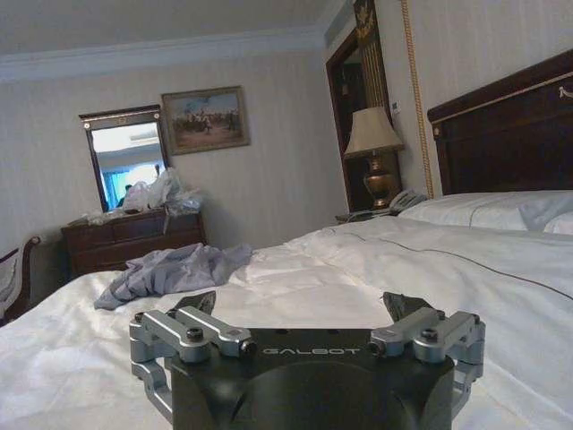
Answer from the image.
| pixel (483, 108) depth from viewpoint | 1.73 metres |
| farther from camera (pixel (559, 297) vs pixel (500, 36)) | pixel (500, 36) |
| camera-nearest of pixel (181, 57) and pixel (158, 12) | pixel (158, 12) |
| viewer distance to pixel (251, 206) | 3.75 metres |
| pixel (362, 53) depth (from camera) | 2.91 metres |
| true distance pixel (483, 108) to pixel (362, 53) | 1.47 metres |
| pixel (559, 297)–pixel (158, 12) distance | 3.39 metres |
